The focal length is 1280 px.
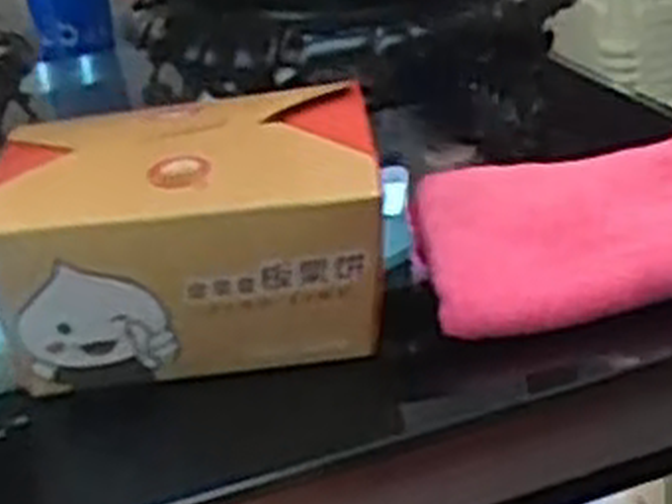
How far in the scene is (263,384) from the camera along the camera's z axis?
1.403 feet

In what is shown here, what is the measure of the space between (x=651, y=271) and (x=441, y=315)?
0.238 feet

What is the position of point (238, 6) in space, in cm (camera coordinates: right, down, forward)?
(-4.1, -10.3, 53.4)

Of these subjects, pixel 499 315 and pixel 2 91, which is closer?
pixel 499 315

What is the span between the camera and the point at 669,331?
421 millimetres

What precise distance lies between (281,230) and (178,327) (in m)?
0.046

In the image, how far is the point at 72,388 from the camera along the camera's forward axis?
42.6cm

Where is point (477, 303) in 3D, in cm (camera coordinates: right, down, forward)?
(4.7, 1.7, 42.7)

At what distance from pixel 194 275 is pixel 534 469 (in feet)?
0.425

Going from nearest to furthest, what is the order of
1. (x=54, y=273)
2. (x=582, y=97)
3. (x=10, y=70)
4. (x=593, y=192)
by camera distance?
(x=54, y=273)
(x=593, y=192)
(x=10, y=70)
(x=582, y=97)

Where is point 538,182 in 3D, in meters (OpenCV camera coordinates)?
(0.077, -0.026, 0.480)

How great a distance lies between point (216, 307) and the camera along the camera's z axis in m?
0.410

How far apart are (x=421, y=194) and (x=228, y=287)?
0.296 feet

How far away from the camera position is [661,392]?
1.394 ft

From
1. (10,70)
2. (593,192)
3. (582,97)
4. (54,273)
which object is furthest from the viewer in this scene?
(582,97)

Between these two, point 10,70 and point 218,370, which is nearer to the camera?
point 218,370

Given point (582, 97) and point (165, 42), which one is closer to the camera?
point (165, 42)

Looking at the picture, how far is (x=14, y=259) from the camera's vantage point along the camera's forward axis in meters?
0.398

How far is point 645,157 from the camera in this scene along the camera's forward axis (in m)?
0.479

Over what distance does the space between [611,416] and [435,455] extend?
0.202ft

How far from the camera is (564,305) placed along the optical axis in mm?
426

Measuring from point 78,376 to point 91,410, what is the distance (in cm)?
1.2

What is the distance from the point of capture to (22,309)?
407mm
